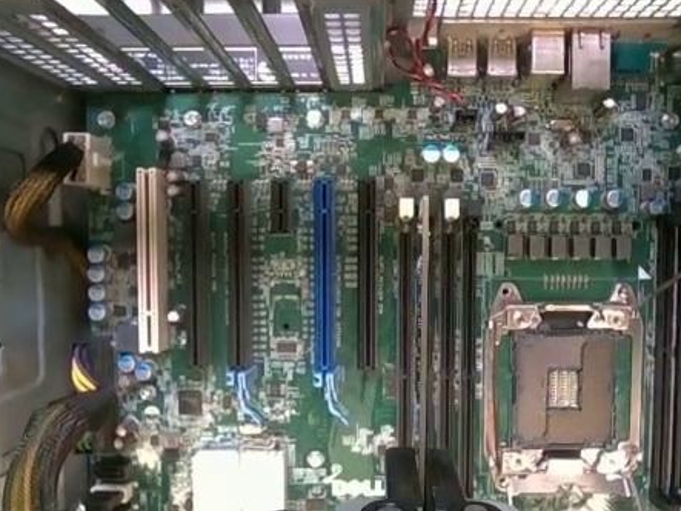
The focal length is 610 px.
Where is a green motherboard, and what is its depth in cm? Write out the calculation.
Position in the image: (279, 384)
Opposite edges: (91, 305), (654, 304)
Size in the image = √((654 - 91)² + (305 - 304)²) = 563 px
Actual size ≈ 26.9 cm
Depth = focal length × actual size / size in the image = 610 × 26.9 / 563 = 29.1 cm
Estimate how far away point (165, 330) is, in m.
0.287
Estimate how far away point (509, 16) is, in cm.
24.5
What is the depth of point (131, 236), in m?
0.289
